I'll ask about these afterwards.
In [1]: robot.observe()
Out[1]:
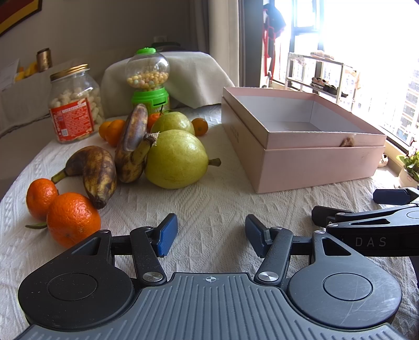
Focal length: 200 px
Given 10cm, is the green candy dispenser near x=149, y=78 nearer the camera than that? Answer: No.
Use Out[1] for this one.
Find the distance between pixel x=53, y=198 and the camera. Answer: 14.9cm.
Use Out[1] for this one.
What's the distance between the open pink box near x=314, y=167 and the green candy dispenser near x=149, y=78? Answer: 29.9cm.
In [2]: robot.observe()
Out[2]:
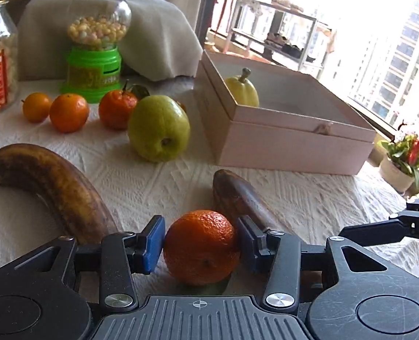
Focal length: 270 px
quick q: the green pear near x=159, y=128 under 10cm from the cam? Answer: No.
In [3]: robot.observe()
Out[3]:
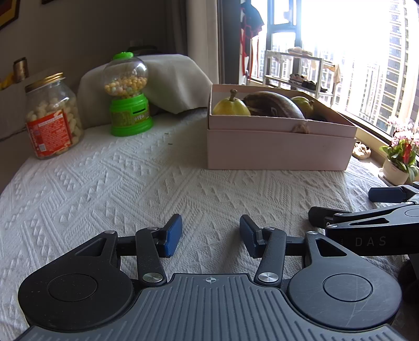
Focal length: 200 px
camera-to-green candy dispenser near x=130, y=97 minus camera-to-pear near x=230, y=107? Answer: 4.4cm.
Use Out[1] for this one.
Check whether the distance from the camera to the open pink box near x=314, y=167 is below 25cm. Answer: Yes.
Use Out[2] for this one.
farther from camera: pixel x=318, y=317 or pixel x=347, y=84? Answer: Pixel x=347, y=84.
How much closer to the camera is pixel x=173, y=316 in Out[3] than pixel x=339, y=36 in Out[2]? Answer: 174.5cm.
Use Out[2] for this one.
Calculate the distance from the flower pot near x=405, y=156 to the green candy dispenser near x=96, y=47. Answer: 166.6cm.
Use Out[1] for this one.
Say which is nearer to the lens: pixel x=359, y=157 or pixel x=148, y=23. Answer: Pixel x=359, y=157.
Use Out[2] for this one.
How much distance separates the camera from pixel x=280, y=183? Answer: 27.3cm.
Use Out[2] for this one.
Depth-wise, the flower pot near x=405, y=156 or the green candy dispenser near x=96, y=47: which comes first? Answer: The green candy dispenser.
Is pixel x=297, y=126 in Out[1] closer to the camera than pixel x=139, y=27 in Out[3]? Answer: Yes.
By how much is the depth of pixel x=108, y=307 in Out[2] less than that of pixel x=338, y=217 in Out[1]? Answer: 6.2cm.
